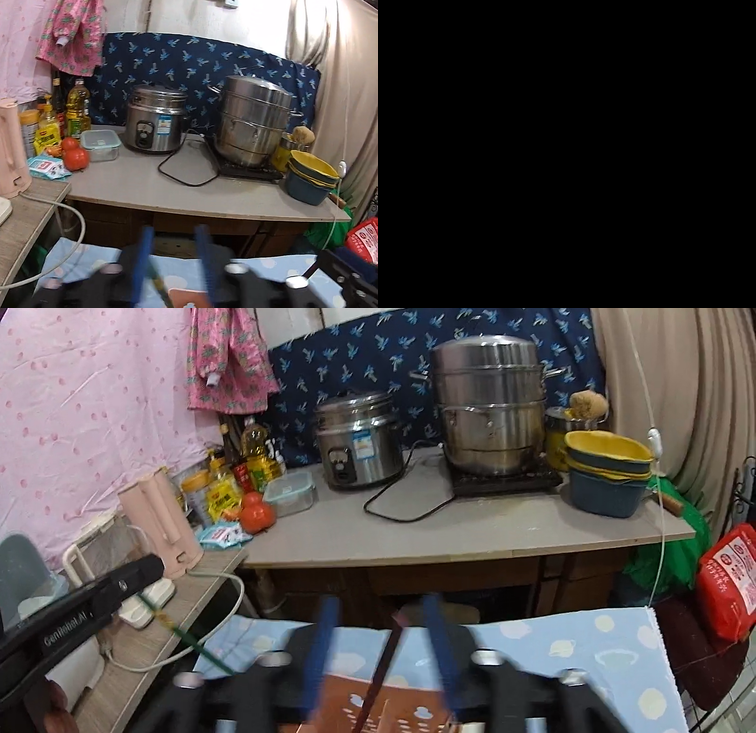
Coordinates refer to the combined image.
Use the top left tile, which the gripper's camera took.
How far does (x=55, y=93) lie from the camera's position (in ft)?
2.343

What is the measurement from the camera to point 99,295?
2.16 inches

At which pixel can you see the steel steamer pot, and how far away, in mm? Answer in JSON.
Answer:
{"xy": [251, 122], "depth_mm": 675}

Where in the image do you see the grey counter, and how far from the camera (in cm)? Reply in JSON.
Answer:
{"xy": [206, 194], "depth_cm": 61.7}

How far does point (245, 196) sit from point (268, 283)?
60.6cm

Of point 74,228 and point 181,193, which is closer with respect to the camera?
point 181,193

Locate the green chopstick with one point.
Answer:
(165, 296)

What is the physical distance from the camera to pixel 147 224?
27.38 inches

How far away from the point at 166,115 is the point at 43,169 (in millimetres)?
466

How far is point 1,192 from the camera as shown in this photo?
337mm

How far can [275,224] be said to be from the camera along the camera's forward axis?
0.763 m

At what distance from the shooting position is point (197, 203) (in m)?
0.564

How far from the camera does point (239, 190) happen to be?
2.218ft

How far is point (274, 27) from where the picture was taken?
0.958m

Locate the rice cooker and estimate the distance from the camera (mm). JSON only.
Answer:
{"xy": [156, 118], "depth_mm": 731}

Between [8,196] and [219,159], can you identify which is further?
[219,159]

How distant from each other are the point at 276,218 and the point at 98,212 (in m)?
0.604

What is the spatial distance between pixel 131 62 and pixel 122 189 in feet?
2.178

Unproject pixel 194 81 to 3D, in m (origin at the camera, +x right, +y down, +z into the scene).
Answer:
(0.032, -0.361, 0.965)

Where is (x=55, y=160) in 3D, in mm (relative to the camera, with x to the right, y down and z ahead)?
(-426, 10, 551)

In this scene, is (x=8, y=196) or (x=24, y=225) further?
(x=8, y=196)
